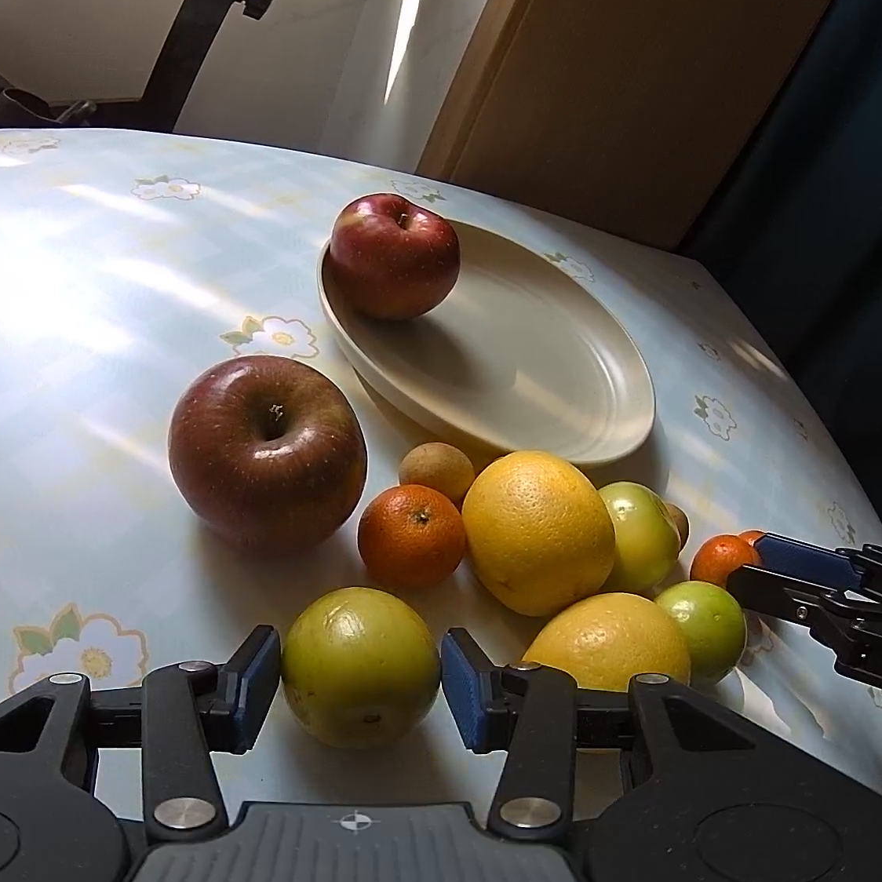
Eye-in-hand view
If the image is split into two equal columns numbered 0 and 1 from the right, which holds the big dark red apple near <268, 461>, column 0 or column 1? Answer: column 1
Which way should the big dark red apple near <268, 461> slide to reach the nearer side edge of the photo, left or right? Answer: left
To crop the small green fruit near <702, 629> out of this picture while leaving the yellow-green fruit near <360, 664> in, which edge, left or right, should the crop come from? Answer: right
To blur out the small green fruit near <702, 629> for privacy, which half of the image should I blur, right or left? Answer: right
